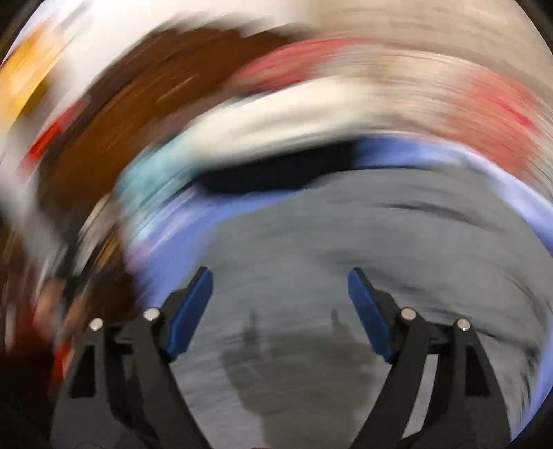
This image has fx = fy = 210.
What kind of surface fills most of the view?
It looks like a soft, fabric-covered surface, probably a bed.

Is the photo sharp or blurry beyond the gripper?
It is very blurry, with smearing that looks like motion blur.

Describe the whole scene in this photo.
Two gripper fingers with black arms and blue tips reach in from the bottom edge. Beyond them, a large grey piece of fabric lies over a blue one, with white, black and reddish soft-looking items further back. The left side is dark brown, and everything past the gripper is badly blurred.

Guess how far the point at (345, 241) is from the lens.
26.9 cm

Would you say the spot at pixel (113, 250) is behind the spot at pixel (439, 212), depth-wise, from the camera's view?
yes

